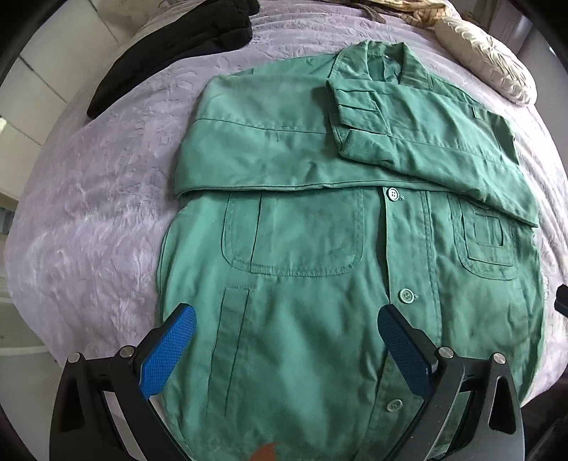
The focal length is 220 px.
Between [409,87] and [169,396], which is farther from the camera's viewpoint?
[409,87]

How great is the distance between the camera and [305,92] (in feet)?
0.784

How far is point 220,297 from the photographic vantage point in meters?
0.197

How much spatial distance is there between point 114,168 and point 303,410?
1.328ft

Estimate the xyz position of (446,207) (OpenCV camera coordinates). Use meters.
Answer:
(0.191, -0.039, 0.205)

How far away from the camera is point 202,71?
0.877 ft

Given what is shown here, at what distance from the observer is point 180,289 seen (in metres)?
0.190

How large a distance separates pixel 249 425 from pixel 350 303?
15.9cm

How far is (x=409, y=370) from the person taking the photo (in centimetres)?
6.8

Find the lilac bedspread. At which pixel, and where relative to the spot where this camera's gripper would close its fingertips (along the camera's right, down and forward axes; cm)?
(106, 198), offset (-27.0, -9.9, 11.9)

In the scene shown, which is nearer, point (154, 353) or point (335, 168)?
point (154, 353)

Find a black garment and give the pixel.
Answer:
[170,60]

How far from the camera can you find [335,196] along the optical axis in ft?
0.731

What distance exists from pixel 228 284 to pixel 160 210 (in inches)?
5.18

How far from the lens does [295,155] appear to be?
231 mm

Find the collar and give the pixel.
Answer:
(383, 60)

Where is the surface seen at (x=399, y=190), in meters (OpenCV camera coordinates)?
(0.129, -0.056, 0.216)

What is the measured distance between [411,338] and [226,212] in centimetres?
20.3

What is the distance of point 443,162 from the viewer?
200mm

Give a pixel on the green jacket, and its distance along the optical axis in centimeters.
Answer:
[320,284], 19.2 centimeters

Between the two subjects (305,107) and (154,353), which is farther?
(305,107)

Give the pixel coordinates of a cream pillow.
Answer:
(486, 60)
